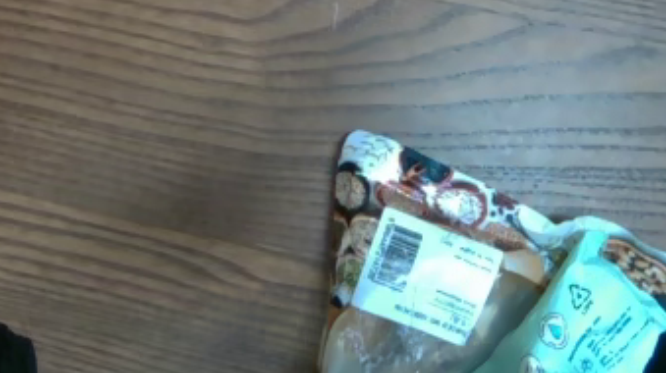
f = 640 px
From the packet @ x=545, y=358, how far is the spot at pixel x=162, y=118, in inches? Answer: About 7.2 in, straight-line.
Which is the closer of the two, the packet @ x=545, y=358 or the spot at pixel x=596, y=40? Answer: The packet @ x=545, y=358 is nearer.
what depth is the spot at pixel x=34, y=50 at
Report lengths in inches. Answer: Approximately 11.1 in.
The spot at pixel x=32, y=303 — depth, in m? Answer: Depth: 0.285 m.
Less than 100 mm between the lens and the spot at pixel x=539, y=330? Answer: no
